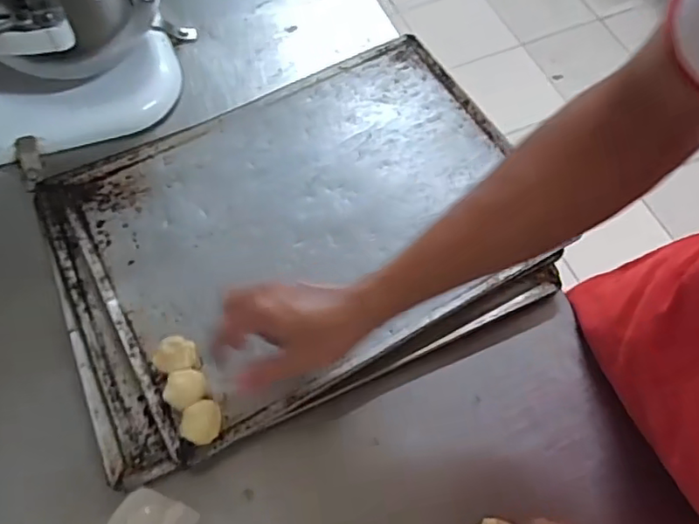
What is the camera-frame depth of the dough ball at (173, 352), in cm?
52.5
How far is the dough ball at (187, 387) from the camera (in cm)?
50.8
